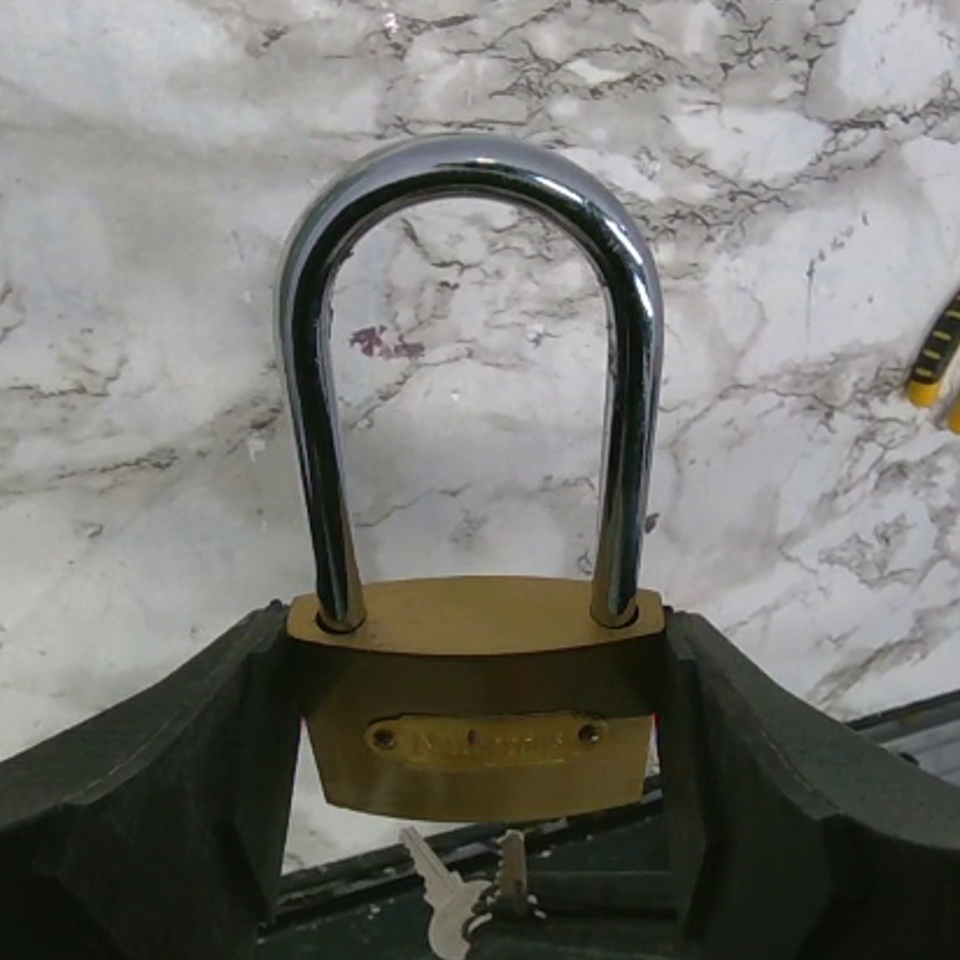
If a person carried the brass padlock to the key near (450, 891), would they be moving it farther from the camera or closer to the camera?
Options: farther | closer
Answer: farther
For the key to reach the brass padlock, which vertical direction in the image does it need to move?
Options: down | up
Answer: up
Does the brass padlock have a width below 0.019 m?
Options: Yes | No
Answer: No
